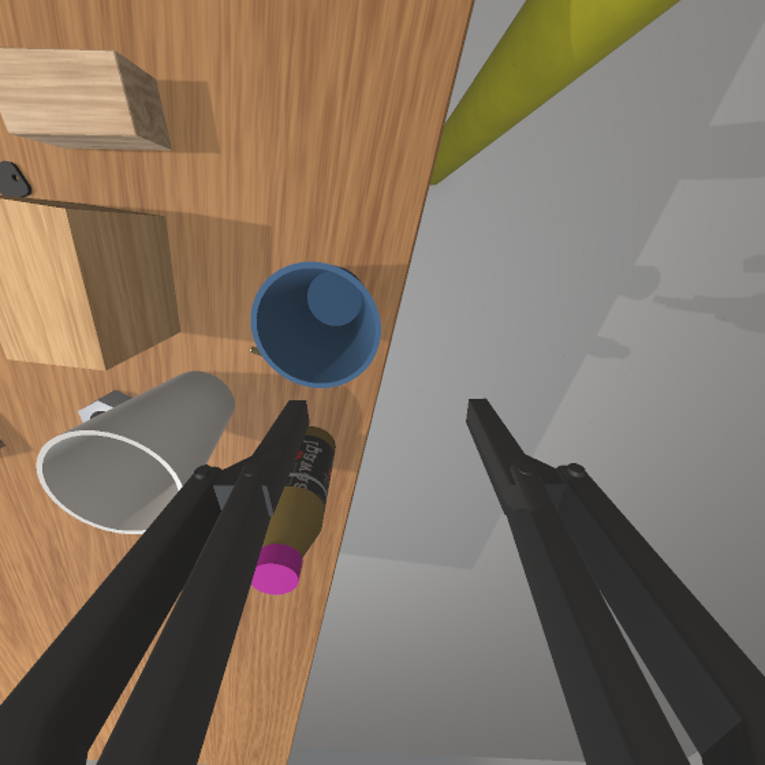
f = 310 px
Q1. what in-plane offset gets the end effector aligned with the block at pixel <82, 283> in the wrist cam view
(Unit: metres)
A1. left: 0.159 meters, then up: 0.049 meters

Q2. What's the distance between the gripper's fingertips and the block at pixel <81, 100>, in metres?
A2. approximately 0.232 meters

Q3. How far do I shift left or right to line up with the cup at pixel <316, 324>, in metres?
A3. left: 0.055 meters

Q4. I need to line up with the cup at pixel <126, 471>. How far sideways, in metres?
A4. left: 0.190 meters

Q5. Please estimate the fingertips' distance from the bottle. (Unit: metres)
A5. approximately 0.120 meters

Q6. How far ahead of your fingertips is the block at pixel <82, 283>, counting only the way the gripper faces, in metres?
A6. approximately 0.047 meters

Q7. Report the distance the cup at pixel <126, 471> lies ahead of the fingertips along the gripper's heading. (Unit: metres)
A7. approximately 0.053 meters

